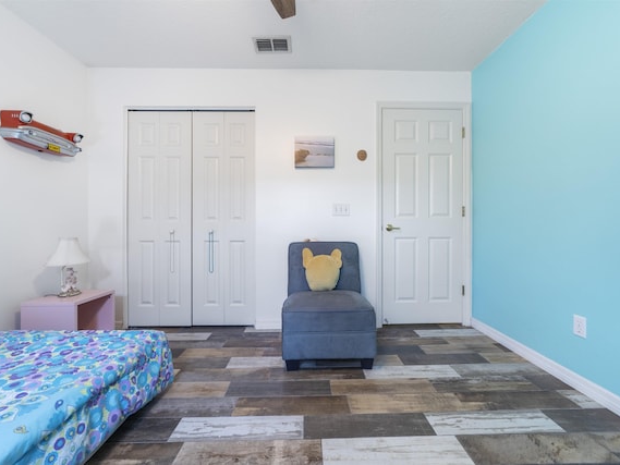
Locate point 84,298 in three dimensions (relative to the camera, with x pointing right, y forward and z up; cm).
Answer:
(-162, 220, -48)

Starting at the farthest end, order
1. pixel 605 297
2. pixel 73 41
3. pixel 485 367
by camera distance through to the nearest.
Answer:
pixel 73 41, pixel 485 367, pixel 605 297

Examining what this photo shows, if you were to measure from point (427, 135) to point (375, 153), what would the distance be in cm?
56

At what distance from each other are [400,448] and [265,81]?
2968 millimetres

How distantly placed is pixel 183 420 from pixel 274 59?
277 centimetres

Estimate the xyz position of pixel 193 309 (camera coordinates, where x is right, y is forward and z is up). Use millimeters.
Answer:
(-1147, 2988, -764)

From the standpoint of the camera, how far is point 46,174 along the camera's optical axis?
244 cm

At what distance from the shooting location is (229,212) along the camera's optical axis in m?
2.97

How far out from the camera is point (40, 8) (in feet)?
6.91

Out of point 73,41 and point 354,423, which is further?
point 73,41

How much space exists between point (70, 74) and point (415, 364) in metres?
3.71

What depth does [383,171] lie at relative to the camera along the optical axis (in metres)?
2.91

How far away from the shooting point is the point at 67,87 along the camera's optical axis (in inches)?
104

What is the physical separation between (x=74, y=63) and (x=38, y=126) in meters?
0.93

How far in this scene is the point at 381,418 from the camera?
151cm

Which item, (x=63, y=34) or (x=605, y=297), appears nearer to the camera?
(x=605, y=297)

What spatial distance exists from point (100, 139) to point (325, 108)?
2151 mm

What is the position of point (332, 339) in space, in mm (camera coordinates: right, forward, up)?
(157, 2020, -721)

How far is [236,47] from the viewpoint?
2.51 m

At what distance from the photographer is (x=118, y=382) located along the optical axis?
4.58 ft

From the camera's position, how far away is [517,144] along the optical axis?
2.27m

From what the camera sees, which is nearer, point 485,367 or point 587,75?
point 587,75

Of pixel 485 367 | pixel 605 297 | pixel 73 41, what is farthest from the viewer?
pixel 73 41
